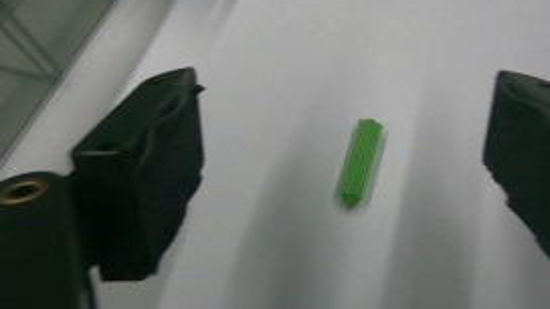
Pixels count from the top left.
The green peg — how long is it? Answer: 1.1 in
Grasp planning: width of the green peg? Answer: 0.4 in
